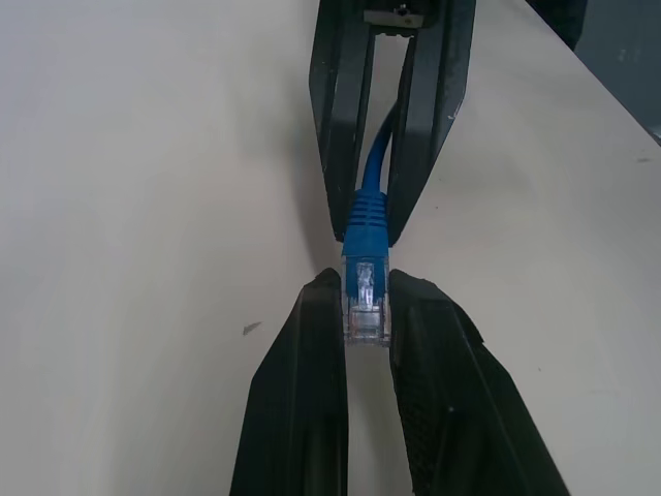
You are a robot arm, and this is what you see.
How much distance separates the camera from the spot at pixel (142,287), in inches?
5.8 inches or so.
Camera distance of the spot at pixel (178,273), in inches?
I'd say 5.9 inches.
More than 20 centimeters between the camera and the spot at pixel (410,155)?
no
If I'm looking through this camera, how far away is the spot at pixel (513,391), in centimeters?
The depth is 6.3 centimeters.
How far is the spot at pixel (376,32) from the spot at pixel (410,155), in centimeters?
Somewhere around 3.5 centimeters.
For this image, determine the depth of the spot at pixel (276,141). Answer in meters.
It's 0.181 meters away.
